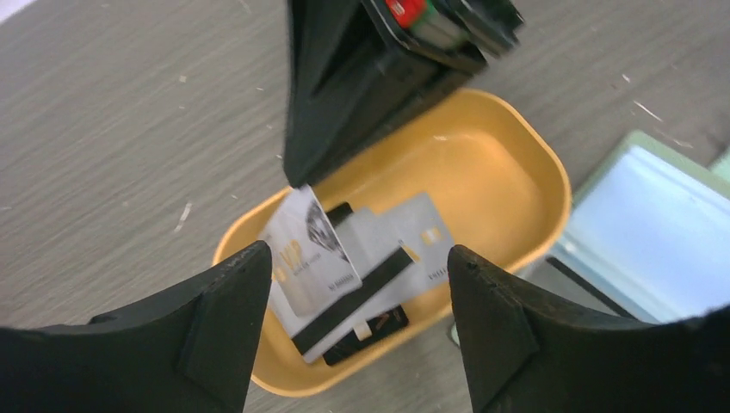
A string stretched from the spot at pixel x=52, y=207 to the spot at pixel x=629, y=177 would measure 41.3 cm.
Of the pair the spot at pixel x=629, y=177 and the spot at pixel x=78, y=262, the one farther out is the spot at pixel x=78, y=262.
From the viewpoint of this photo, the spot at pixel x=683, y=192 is 19.4 cm away.
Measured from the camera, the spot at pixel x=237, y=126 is 28.2 cm away.
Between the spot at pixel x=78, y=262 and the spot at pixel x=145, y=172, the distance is 8.4 cm.
